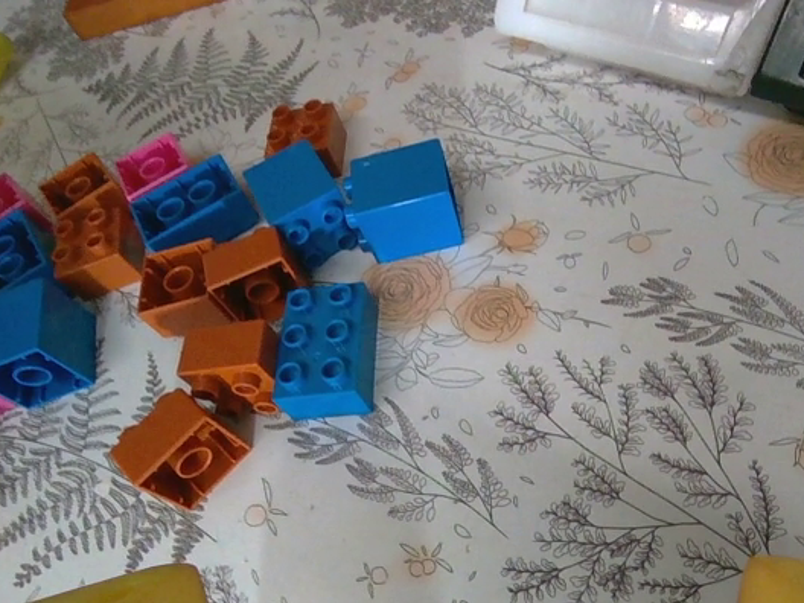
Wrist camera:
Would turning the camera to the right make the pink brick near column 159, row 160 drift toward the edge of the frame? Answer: Yes.
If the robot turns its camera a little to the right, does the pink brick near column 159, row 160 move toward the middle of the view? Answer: No.
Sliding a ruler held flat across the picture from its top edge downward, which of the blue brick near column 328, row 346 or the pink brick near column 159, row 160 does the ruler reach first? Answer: The pink brick.
